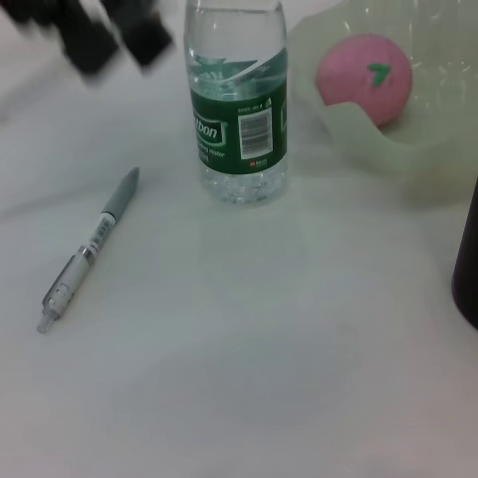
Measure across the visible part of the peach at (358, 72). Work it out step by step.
Real size ≈ 6.5 cm
Edge pixels: (323, 57), (410, 94)
Apparent size = √((410 - 323)² + (94 - 57)²) = 95 px
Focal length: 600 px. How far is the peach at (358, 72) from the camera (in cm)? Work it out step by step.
Depth = focal length × real size / apparent size = 600 × 6.5 / 95 = 41.1 cm
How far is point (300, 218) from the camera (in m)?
0.392
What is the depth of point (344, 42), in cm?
43.3
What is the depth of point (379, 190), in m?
0.403
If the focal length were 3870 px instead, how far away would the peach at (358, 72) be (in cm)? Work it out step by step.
Depth = focal length × real size / apparent size = 3870 × 6.5 / 95 = 264.8 cm
